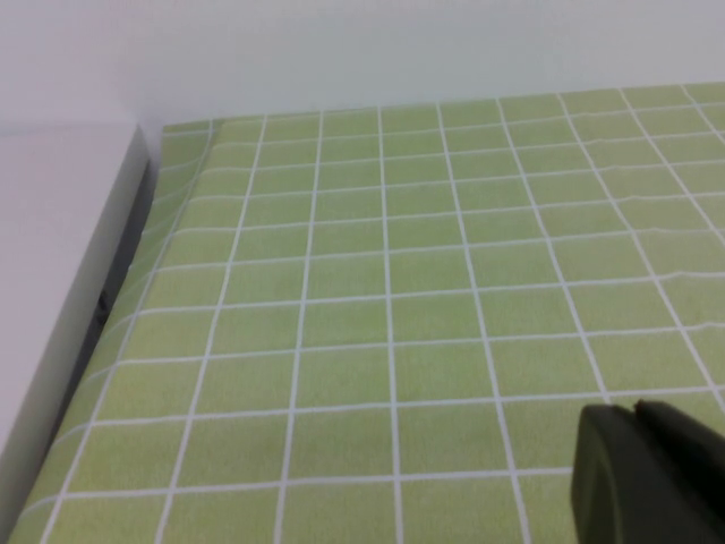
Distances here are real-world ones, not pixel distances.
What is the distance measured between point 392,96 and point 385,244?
0.632ft

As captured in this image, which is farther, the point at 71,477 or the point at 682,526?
the point at 71,477

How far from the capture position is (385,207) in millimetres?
456

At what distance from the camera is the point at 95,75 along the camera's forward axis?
55.6 centimetres

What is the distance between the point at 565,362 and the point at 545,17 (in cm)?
30.4

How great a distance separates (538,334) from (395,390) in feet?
0.27

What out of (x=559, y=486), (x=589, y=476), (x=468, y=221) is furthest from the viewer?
(x=468, y=221)

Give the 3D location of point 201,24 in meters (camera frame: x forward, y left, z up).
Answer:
(0.529, 0.125, 0.194)

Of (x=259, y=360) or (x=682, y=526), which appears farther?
(x=259, y=360)

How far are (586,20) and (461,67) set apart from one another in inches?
3.83

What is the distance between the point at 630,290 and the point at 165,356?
0.819 feet

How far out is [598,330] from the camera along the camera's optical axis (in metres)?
0.35

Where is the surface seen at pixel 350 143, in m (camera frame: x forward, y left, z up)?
(0.529, 0.011, 0.104)

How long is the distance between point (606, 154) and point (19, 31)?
44.8 centimetres

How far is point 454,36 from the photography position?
0.53 m

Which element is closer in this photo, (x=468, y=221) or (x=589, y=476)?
(x=589, y=476)

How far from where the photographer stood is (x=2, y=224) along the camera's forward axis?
1.534 ft

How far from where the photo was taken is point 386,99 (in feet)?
1.87

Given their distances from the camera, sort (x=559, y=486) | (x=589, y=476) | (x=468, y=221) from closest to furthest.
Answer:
(x=589, y=476) < (x=559, y=486) < (x=468, y=221)

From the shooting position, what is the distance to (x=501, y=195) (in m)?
0.46

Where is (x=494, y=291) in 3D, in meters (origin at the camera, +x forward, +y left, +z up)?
(0.382, -0.072, -0.007)

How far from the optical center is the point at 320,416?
1.059ft

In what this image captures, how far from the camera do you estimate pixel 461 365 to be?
34.1cm
